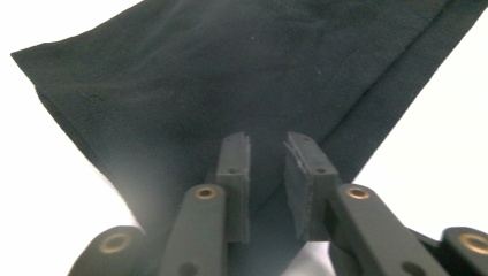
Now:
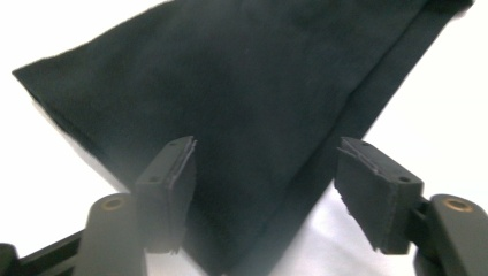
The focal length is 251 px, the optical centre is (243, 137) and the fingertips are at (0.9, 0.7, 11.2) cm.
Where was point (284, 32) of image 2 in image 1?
[297, 17]
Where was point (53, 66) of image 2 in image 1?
[55, 51]
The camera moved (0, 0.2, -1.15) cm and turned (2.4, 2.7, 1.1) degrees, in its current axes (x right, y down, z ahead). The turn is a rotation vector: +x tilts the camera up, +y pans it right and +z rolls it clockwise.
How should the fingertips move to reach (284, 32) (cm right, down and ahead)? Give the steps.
Match in image 1: (297, 17)
Lens distortion: small
With the camera's turn undone = (297, 17) rotated by (-2.4, -2.7, -1.1) degrees = (282, 30)
Parallax in x = 282 - 284 = -2 px, too small to triangulate
Depth by eye ≈ 18.0 cm
Right of the camera = (x - centre x) × depth / focal length = (284 - 243) × 18.0 / 251 = 2.9 cm
Down from the camera = (y - centre y) × depth / focal length = (32 - 137) × 18.0 / 251 = -7.5 cm
From the fingertips = (right, down, depth) - fingertips = (2.9, -7.5, 18.0) - (0.9, 0.7, 11.2) = (2.0, -8.2, 6.8) cm
If I closed now, would that point be between the fingertips? no
